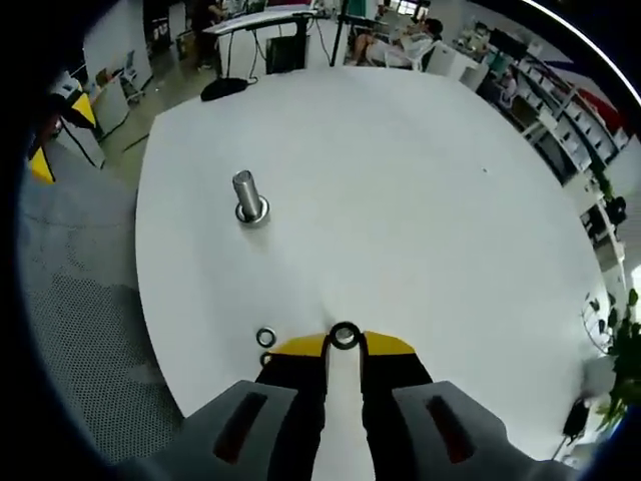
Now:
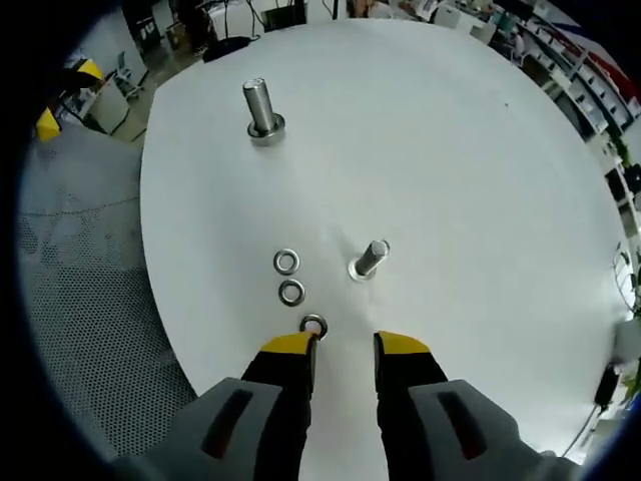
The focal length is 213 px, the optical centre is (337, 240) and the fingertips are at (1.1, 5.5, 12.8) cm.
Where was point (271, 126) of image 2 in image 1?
[258, 212]
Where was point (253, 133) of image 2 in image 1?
[240, 216]
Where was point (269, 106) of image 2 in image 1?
[256, 195]
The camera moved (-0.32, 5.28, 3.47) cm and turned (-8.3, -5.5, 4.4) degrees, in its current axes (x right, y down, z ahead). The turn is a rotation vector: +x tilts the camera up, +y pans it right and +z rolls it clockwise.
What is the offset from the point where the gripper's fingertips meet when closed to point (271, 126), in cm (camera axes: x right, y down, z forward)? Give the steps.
Match in image 1: (258, 212)
Lens distortion: too large to triangulate
Estimated depth ≈ 17.1 cm
Right of the camera ≈ -6.1 cm
Down from the camera ≈ -10.6 cm
From the fingertips = (right, down, depth) - fingertips = (-6.1, -10.6, 17.1) - (1.1, 5.5, 12.8) = (-7.2, -16.1, 4.3) cm
Would closing now pinch that exact spot? no
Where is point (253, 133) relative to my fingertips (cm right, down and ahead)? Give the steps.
Match in image 1: (240, 216)
Lens distortion: too large to triangulate
Estimated depth ≈ 17.3 cm
Right of the camera ≈ -7.9 cm
Down from the camera ≈ -10.2 cm
From the fingertips = (right, down, depth) - fingertips = (-7.9, -10.2, 17.3) - (1.1, 5.5, 12.8) = (-9.0, -15.7, 4.5) cm
Would closing now pinch that exact spot? no
